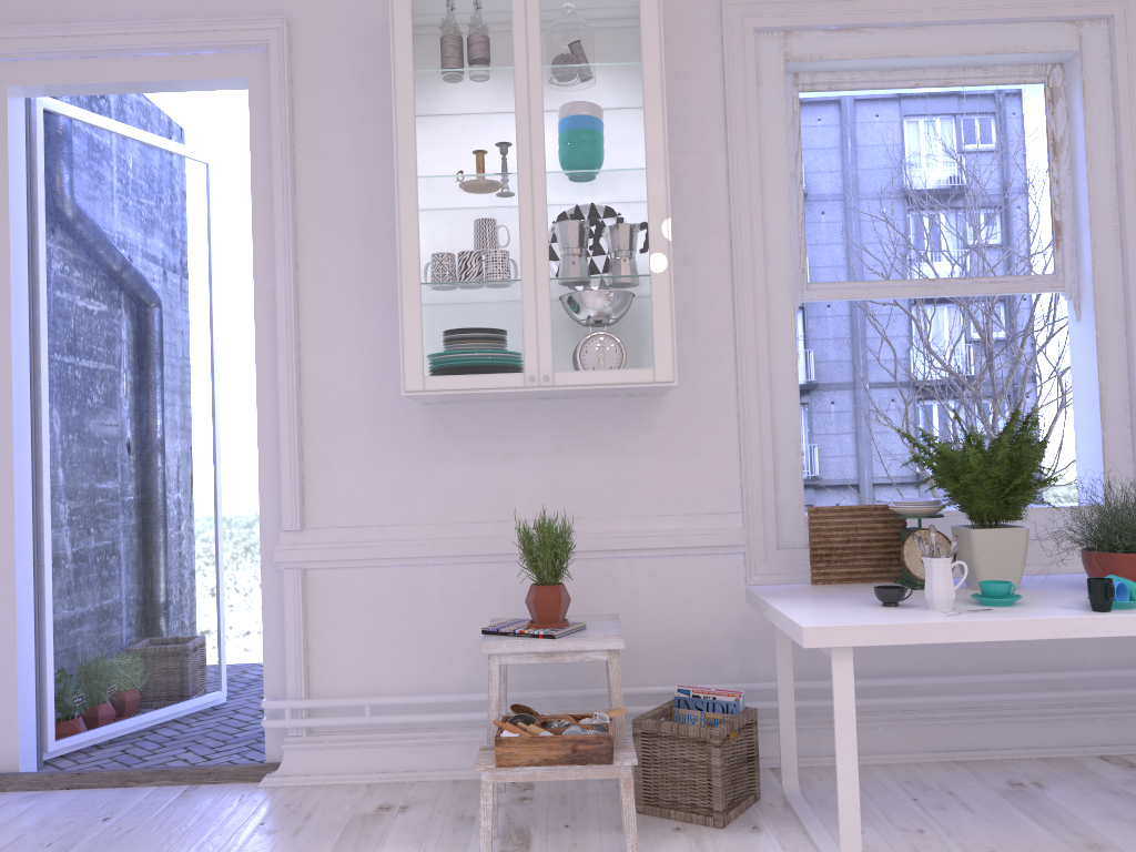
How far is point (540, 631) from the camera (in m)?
2.84
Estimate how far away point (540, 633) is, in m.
2.83
